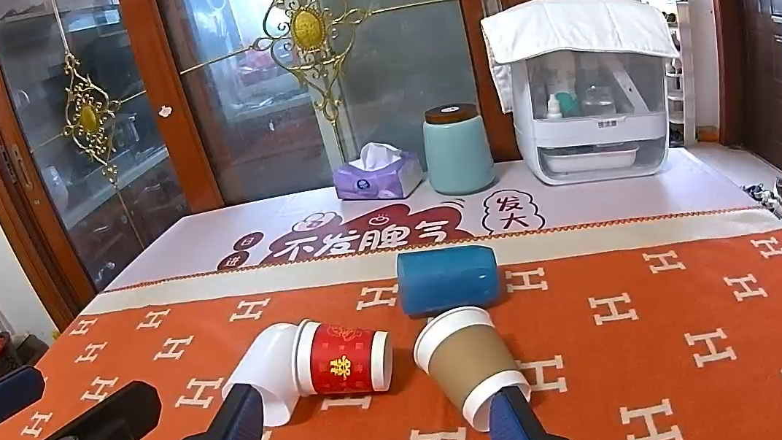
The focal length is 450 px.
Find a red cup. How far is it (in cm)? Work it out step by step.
Position in the image: (338, 362)
Endpoints: (294, 357), (392, 357)
Apparent size = 392 - 294 = 98 px
Physical size: about 8.3 cm
Distance = focal length * physical size / apparent size = 450 * 8.3 / 98 = 38.1 cm
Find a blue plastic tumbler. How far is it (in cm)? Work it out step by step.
Position in the image: (438, 279)
Endpoints: (398, 286), (498, 275)
Apparent size = sqrt((498 - 398)^2 + (286 - 275)^2) = 101 px
Physical size: about 10.3 cm
Distance = focal length * physical size / apparent size = 450 * 10.3 / 101 = 45.9 cm
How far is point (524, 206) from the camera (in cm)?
64.6
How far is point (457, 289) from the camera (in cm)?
44.9
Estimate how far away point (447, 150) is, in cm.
69.2
